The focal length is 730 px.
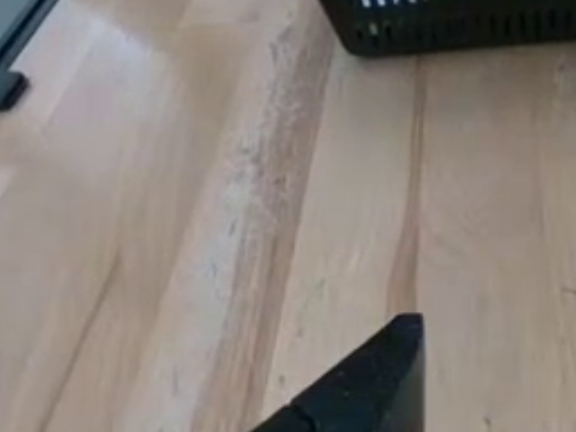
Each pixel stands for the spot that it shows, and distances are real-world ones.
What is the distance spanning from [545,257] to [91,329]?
16.7 centimetres

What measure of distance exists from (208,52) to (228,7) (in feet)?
0.16

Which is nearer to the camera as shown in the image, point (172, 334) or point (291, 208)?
point (172, 334)

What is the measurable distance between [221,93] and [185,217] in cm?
8.7

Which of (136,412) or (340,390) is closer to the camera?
(340,390)

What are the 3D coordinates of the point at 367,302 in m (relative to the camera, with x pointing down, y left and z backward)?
(0.030, -0.028, -0.258)

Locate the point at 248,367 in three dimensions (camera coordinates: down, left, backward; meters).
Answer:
(0.051, 0.012, -0.253)

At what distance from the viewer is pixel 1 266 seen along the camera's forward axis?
325 mm

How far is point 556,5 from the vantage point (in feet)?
1.03

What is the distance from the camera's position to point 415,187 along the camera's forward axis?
0.29 m

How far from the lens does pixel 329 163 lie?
0.32m

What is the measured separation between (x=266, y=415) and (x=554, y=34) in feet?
0.72

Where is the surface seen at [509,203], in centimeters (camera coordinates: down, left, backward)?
(-0.5, -8.5, -27.2)

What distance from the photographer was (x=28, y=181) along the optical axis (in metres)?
0.36

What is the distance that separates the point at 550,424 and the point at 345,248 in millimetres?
104

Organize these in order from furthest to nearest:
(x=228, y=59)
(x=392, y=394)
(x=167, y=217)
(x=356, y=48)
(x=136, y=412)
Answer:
(x=228, y=59)
(x=356, y=48)
(x=167, y=217)
(x=136, y=412)
(x=392, y=394)

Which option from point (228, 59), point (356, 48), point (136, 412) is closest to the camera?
point (136, 412)

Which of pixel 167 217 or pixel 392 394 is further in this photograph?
pixel 167 217

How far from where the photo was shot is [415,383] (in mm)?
85

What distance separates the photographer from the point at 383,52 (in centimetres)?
35.7

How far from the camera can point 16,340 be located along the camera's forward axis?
0.29 metres

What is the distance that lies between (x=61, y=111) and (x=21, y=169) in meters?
0.04

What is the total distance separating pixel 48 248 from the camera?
0.33m
